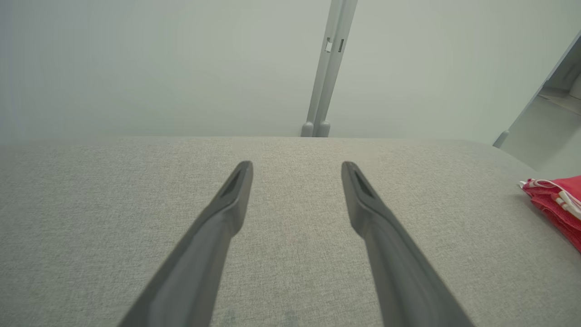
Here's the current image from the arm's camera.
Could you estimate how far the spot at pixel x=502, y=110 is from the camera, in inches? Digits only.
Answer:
35.0
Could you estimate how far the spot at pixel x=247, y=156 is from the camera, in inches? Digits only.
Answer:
13.0
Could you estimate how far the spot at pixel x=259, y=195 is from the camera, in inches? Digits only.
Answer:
10.6
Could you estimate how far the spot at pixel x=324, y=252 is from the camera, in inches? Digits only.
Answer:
8.8
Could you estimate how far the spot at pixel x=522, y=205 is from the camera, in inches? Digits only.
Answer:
13.4
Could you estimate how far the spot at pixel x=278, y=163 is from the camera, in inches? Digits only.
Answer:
12.9
